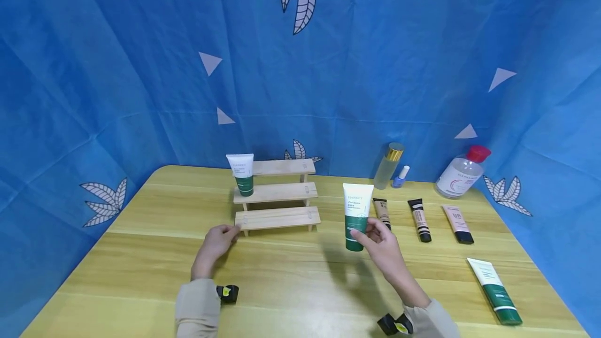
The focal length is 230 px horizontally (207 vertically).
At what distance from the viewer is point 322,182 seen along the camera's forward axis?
31.00 inches

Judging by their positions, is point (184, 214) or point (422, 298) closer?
point (422, 298)

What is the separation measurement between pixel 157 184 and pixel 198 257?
35.6 centimetres

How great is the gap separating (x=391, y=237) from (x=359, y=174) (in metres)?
0.33

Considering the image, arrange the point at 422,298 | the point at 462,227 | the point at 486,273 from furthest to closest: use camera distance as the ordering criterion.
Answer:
the point at 462,227 → the point at 486,273 → the point at 422,298

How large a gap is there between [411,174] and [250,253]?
1.709ft

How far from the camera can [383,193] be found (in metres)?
0.67

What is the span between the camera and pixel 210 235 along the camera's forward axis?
46.1cm

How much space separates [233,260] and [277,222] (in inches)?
5.08

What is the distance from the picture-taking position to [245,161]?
46.9 cm

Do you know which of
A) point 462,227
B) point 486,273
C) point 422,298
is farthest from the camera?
point 462,227

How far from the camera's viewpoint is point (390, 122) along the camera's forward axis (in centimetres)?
58.1

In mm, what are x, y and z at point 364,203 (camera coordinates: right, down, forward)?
(118, 69, 408)

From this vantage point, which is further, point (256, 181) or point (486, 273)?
point (256, 181)

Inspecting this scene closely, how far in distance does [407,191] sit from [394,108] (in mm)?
285

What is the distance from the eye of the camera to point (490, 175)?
64.8 cm

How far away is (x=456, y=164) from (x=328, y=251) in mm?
441

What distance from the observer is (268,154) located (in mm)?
669

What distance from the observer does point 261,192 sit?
0.55m

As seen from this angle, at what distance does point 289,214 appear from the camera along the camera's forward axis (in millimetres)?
555

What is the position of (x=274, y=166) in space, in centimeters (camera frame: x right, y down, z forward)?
(-6.0, -0.7, 56.5)

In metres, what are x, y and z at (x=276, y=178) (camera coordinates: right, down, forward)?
(-0.065, 0.031, 0.669)
